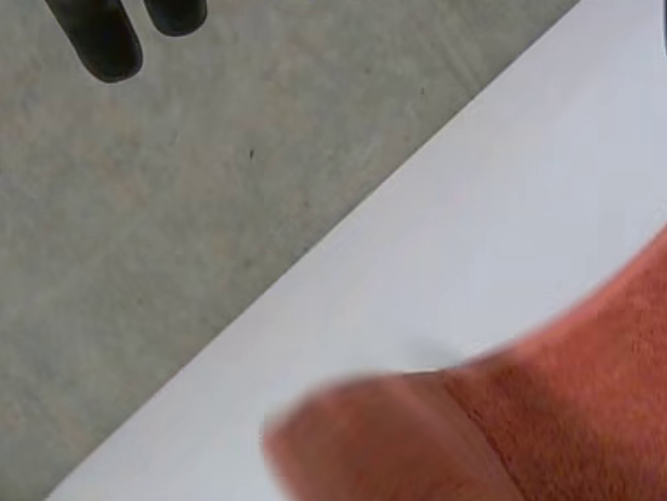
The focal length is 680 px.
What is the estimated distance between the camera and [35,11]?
0.530 meters

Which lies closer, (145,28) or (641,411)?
(641,411)

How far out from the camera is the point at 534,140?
1.520 ft

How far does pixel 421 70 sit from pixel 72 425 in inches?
17.27

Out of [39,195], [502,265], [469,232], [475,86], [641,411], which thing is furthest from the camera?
[475,86]

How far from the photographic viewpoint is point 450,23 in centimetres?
63.4

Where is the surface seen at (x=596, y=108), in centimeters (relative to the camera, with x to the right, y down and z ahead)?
(17.3, -9.3, 43.4)

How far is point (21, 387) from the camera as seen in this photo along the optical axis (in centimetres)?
57.3

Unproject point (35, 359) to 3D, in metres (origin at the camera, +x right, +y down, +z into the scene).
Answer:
(-0.242, 0.088, 0.573)

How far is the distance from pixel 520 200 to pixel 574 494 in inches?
8.67

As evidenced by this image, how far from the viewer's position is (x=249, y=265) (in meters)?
0.613

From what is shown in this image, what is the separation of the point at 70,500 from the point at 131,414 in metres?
0.082

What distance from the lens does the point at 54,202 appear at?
1.827 ft

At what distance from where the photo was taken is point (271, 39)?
1.925ft

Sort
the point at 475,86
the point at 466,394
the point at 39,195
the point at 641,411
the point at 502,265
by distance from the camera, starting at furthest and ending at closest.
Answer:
the point at 475,86 → the point at 39,195 → the point at 502,265 → the point at 466,394 → the point at 641,411

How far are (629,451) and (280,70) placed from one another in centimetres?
46.0

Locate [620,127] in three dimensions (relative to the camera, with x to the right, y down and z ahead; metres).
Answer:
(0.170, -0.072, 0.390)

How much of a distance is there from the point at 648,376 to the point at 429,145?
418 millimetres

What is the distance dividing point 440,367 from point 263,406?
0.491ft

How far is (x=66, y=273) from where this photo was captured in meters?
0.569

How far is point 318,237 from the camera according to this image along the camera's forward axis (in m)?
0.628

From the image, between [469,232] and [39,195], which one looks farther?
[39,195]

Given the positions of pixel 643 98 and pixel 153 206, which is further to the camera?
pixel 153 206
